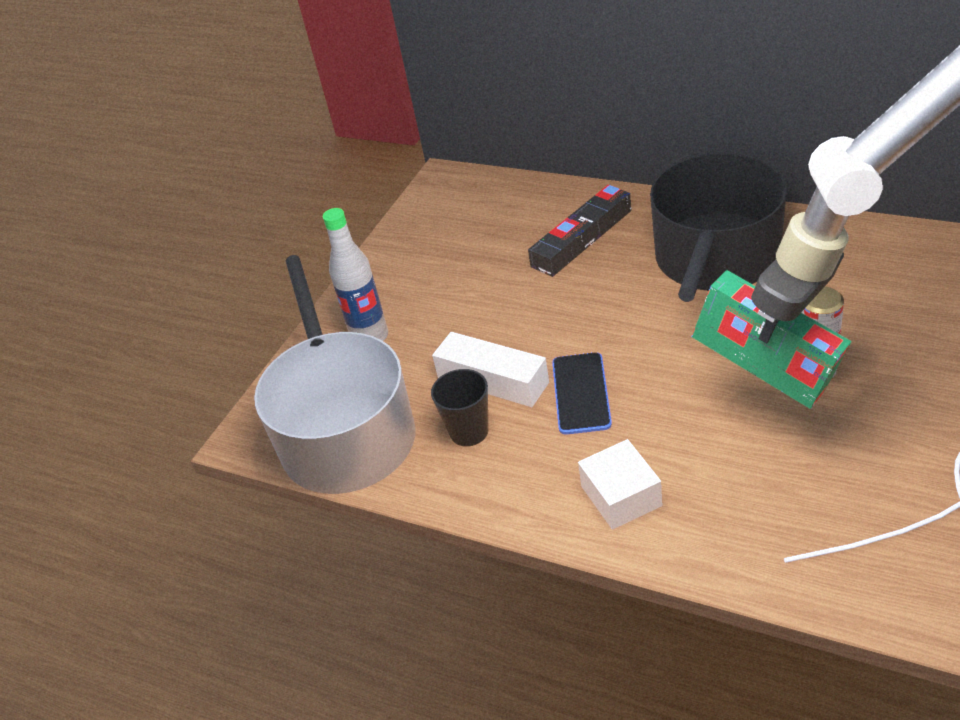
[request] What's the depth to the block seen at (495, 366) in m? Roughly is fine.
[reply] 1.5
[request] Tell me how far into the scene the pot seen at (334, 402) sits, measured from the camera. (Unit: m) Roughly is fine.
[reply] 1.6
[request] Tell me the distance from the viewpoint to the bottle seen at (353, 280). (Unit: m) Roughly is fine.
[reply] 1.5
